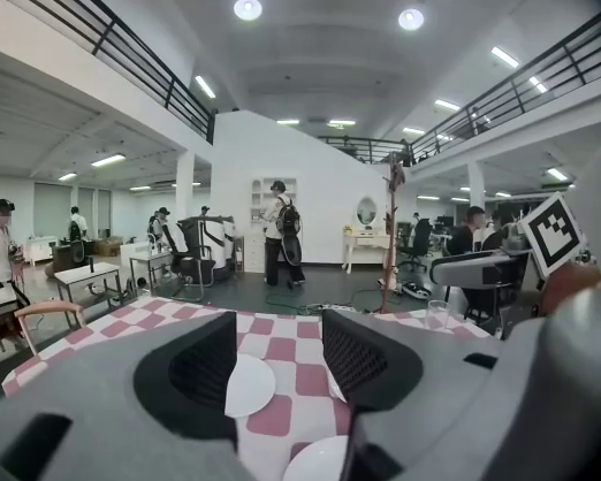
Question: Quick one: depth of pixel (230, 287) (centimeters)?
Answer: Approximately 247.2 cm.

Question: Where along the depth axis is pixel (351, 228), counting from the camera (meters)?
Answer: The depth is 3.657 m.

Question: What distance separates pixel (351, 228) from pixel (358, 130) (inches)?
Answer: Approximately 247.6 in.

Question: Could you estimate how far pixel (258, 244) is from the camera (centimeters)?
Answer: It's about 314.7 cm away.

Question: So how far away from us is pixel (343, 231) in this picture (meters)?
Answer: 3.763 m.

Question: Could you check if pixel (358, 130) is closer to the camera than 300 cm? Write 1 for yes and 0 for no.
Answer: 0

